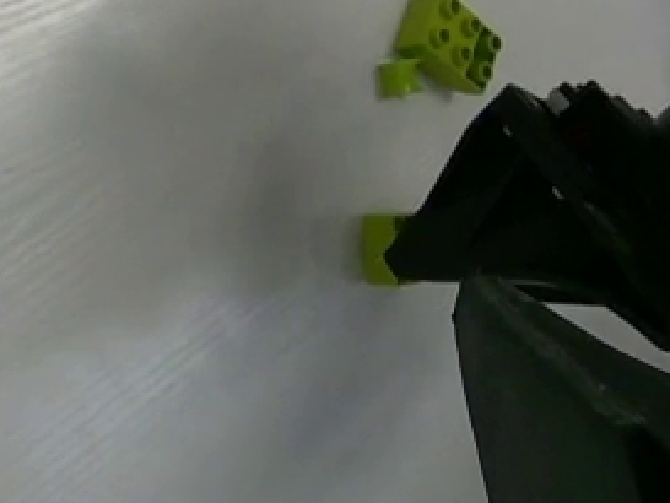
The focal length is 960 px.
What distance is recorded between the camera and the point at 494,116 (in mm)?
328

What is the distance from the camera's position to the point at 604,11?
560mm

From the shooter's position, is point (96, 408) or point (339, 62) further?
point (339, 62)

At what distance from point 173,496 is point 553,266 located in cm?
17.4

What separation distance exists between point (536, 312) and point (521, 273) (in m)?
0.197

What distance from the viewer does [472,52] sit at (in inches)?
17.96

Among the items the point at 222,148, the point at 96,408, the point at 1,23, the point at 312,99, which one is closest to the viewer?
the point at 1,23

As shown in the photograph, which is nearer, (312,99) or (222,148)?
(222,148)

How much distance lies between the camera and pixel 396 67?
17.32 inches

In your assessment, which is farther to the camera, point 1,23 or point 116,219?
point 116,219

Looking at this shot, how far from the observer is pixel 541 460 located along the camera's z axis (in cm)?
11.1

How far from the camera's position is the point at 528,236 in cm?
32.1

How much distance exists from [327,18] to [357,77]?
0.030 m

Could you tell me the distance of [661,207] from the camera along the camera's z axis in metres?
0.298

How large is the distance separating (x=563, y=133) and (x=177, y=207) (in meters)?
0.150

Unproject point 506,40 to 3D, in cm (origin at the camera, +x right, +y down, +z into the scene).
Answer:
(8.9, -11.0, 50.3)

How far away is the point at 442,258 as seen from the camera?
349 millimetres

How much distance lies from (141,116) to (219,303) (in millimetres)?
82

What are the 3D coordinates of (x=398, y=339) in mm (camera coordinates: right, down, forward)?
(29, 40, 457)

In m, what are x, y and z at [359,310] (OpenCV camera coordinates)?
(0.010, 0.026, 0.440)

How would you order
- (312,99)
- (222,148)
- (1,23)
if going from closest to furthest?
1. (1,23)
2. (222,148)
3. (312,99)

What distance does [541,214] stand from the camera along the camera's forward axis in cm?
32.0

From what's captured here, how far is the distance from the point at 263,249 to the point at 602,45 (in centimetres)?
26.6
